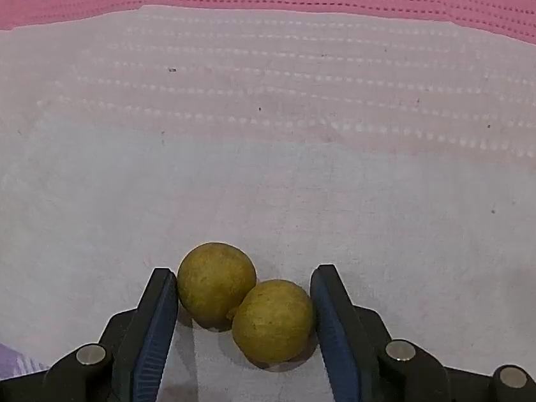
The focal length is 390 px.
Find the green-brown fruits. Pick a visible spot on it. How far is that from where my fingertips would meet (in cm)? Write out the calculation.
Where the fingertips would meet: pixel (246, 287), depth ≈ 12.9 cm
Green-brown fruits: pixel (272, 321), depth ≈ 10.0 cm
Ahead = object depth - fingertip depth = 10.0 - 12.9 = -2.9 cm
Right of the fingertips ≈ 0.7 cm
Down from the fingertips ≈ 0.1 cm
Straight-line distance = √(ahead² + right² + down²) = √((-2.9)² + 0.7² + 0.1²) = 3.0 cm
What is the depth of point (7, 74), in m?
0.249
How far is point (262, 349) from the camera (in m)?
0.101
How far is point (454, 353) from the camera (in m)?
0.105
